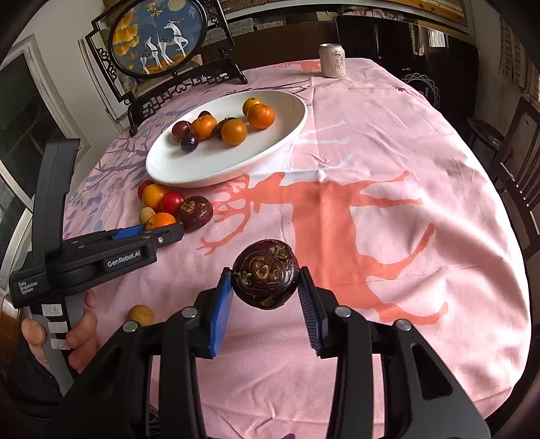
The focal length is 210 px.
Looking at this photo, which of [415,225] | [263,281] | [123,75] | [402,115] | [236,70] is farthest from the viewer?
[123,75]

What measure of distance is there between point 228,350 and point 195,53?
0.697 meters

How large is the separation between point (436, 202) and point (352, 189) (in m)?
0.094

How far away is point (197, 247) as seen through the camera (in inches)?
7.89

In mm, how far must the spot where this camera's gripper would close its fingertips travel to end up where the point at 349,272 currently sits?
67

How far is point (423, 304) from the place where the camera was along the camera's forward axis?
112 mm

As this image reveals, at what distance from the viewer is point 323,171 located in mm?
218

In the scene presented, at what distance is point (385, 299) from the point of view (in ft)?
0.420

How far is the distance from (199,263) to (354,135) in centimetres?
24.5

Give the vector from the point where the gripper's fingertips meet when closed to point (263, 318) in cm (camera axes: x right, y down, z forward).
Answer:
(-0.4, 3.7, 1.6)

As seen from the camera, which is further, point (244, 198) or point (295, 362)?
point (244, 198)

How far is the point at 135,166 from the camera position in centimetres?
35.0

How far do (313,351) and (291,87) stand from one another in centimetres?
46.5

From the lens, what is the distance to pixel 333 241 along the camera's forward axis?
0.554 ft

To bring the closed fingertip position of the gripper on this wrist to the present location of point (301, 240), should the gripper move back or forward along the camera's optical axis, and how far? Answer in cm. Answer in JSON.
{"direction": "forward", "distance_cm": 4.8}

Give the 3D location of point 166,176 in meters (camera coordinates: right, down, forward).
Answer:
(-0.140, -0.062, 0.262)

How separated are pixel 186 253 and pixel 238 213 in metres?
0.068

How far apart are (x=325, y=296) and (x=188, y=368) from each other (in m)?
0.066

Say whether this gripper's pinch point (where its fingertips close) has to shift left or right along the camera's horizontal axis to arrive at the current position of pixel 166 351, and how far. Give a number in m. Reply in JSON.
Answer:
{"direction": "left", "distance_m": 0.034}

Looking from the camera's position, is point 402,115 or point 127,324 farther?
point 402,115

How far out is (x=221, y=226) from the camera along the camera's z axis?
8.23 inches

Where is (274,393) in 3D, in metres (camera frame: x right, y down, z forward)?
(0.005, 0.116, 0.103)

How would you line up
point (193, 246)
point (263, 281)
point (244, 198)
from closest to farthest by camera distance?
point (263, 281) → point (193, 246) → point (244, 198)

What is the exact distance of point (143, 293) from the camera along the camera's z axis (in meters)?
0.179

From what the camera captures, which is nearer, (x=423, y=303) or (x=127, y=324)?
(x=127, y=324)

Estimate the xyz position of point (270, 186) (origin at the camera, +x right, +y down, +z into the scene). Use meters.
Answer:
(0.004, -0.037, 0.225)

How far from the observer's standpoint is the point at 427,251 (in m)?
0.137
